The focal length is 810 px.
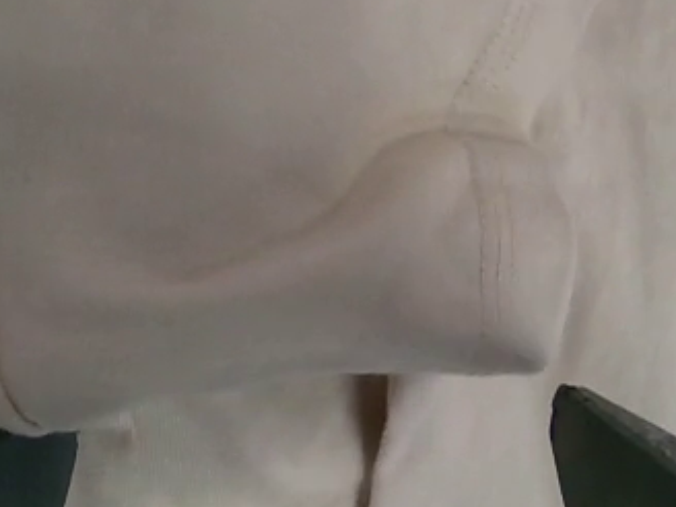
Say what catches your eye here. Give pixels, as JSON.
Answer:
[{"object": "folded sleeve", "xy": [470, 266]}]

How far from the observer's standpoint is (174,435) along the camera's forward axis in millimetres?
164

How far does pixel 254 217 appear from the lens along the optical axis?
153mm

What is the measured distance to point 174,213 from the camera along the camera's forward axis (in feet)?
0.477

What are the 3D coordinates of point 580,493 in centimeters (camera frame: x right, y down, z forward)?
(4.0, 4.0, 13.3)

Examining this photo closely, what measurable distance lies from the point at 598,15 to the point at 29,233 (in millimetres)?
136

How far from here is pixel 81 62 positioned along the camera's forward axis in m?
0.134

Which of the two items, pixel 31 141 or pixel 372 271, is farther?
pixel 372 271

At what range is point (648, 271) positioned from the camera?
22.4 centimetres

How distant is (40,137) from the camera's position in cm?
13.4

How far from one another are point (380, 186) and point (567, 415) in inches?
2.22

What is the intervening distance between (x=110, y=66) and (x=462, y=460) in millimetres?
128

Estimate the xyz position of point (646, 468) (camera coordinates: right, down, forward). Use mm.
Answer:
(40, 29, 106)

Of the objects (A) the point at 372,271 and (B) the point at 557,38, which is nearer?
(A) the point at 372,271

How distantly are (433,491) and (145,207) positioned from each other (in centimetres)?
10.7

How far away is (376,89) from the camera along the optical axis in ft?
0.531

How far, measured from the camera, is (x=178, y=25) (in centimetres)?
14.0

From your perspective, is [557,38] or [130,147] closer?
[130,147]
